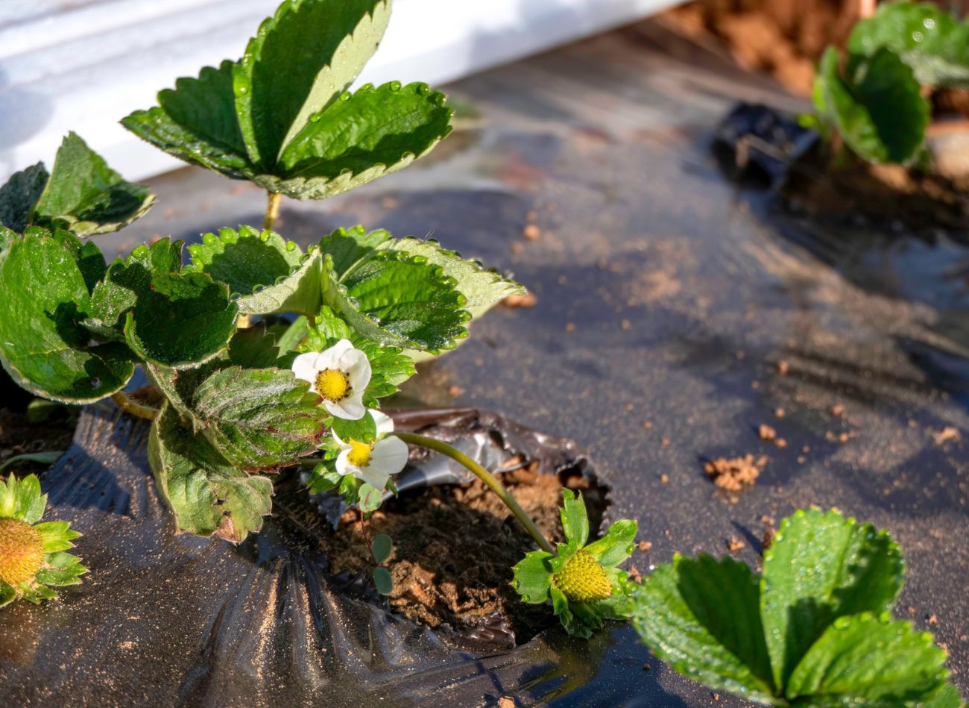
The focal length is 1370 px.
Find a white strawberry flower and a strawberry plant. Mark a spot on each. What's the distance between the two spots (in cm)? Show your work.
White strawberry flower: at (373, 454), depth ≈ 44.9 cm
Strawberry plant: at (797, 620), depth ≈ 39.3 cm
Difference in the image plane ≈ 13.3 cm
Depth difference = 44.9 − 39.3 = 5.6 cm
Distance = √(difference in the image plane² + depth difference²) = √(13.3² + 5.6²) = 14.4 cm
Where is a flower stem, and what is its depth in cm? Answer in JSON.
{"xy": [484, 479], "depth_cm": 47.3}
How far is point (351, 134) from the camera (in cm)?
46.1
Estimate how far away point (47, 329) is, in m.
0.425
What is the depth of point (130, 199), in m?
0.487
